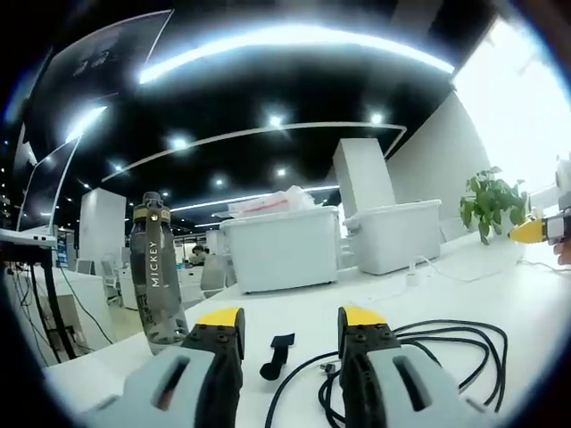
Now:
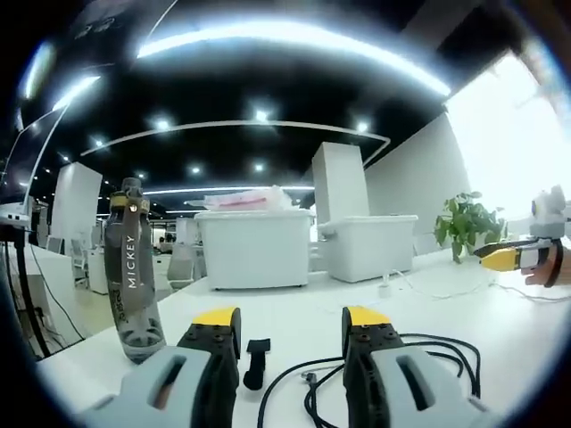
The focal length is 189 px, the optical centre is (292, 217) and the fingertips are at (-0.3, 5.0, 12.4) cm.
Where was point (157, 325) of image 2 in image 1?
[183, 325]
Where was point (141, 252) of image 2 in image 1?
[164, 256]
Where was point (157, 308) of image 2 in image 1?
[183, 310]
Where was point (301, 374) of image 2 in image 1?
[320, 365]
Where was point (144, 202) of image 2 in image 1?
[164, 212]
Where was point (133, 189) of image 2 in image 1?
[153, 201]
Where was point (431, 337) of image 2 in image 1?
[457, 322]
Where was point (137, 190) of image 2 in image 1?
[157, 201]
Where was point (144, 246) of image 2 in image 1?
[168, 251]
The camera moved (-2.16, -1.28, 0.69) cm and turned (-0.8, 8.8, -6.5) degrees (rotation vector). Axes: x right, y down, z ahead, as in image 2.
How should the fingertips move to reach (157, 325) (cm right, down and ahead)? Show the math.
Same point in image 1: (183, 325)
Lens distortion: too large to triangulate
Depth by eye ≈ 17.3 cm
Right of the camera ≈ -18.2 cm
Down from the camera ≈ 14.7 cm
From the fingertips = (right, down, depth) - fingertips = (-18.2, 14.7, 17.3) - (-0.3, 5.0, 12.4) = (-17.9, 9.7, 4.9) cm
Between the fingers? no
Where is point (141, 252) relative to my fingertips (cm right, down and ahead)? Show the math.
Same point in image 1: (164, 256)
Lens distortion: too large to triangulate
Depth by eye ≈ 16.8 cm
Right of the camera ≈ -17.9 cm
Down from the camera ≈ 4.3 cm
From the fingertips = (right, down, depth) - fingertips = (-17.9, 4.3, 16.8) - (-0.3, 5.0, 12.4) = (-17.6, -0.7, 4.4) cm
Between the fingers? no
